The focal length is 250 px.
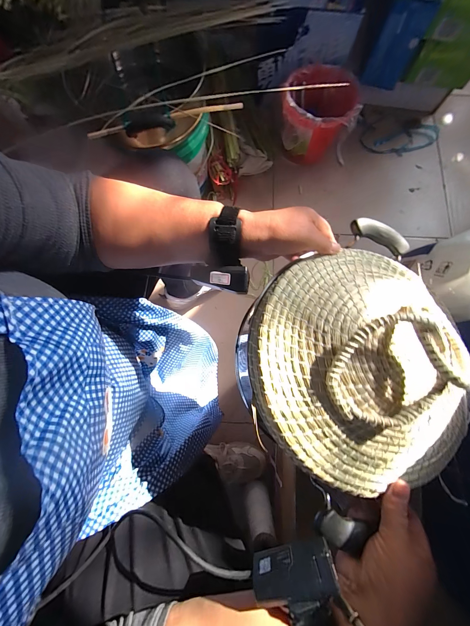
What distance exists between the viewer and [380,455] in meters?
0.249

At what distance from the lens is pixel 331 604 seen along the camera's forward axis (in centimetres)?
21.0

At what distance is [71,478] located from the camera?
0.528 feet

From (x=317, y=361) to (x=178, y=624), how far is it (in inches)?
10.13

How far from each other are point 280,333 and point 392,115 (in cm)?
114.4

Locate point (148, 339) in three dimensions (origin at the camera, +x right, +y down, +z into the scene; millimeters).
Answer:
(-157, 48, 459)

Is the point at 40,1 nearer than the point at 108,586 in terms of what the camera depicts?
No

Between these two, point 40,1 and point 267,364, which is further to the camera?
point 40,1

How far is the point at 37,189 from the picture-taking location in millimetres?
212

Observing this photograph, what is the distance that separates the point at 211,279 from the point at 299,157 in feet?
2.614

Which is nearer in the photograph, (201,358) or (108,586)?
(108,586)

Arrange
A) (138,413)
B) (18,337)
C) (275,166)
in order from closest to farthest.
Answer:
(18,337) < (138,413) < (275,166)

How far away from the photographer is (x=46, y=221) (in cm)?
21.9

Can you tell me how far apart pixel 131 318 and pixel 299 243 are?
285 millimetres

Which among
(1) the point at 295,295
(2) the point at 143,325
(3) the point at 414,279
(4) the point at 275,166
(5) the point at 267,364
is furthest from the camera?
(4) the point at 275,166

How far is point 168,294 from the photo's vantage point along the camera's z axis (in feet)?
2.284

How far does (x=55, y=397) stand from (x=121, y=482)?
0.226 metres

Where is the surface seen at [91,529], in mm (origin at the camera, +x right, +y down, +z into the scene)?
(-171, 258, 300)

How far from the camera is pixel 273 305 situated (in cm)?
27.5

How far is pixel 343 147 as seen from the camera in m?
0.884

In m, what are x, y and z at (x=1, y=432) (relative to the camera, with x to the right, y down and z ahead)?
(-0.150, 0.077, 0.162)

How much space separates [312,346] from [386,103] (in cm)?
111.7

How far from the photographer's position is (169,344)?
20.79 inches
